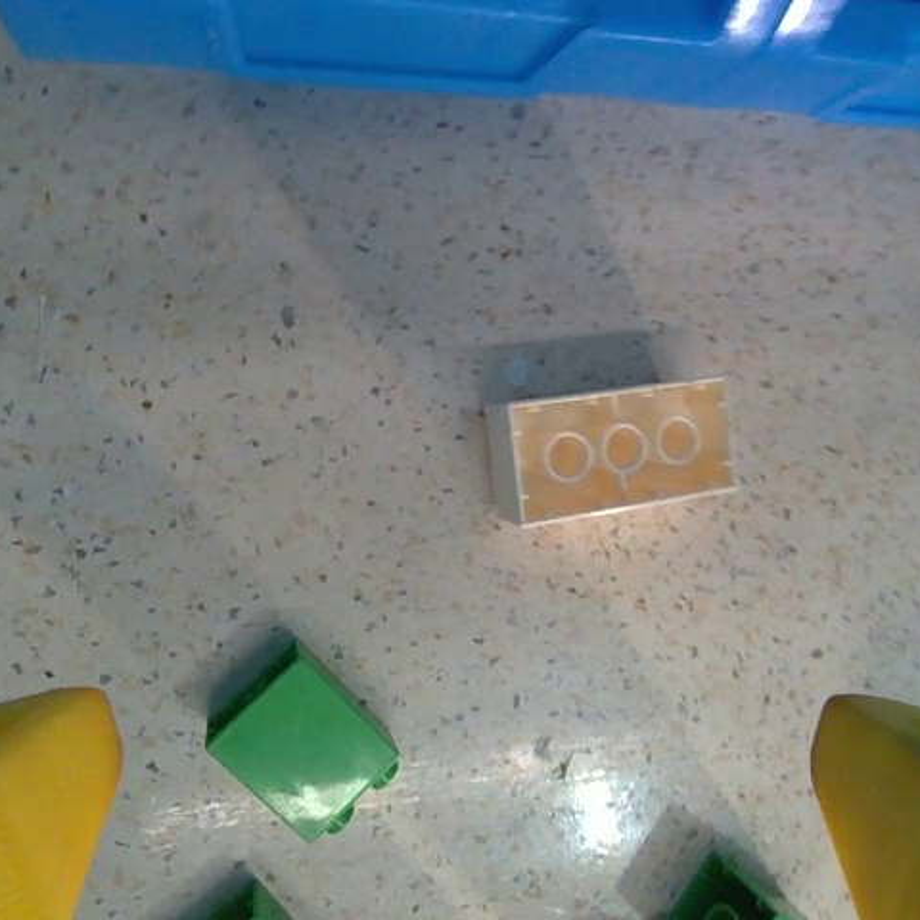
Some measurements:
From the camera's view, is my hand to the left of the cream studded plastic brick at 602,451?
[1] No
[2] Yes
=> [2] Yes
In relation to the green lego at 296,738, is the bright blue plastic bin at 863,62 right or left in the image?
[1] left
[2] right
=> [2] right
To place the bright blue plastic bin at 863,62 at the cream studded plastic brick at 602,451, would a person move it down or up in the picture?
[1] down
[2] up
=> [1] down
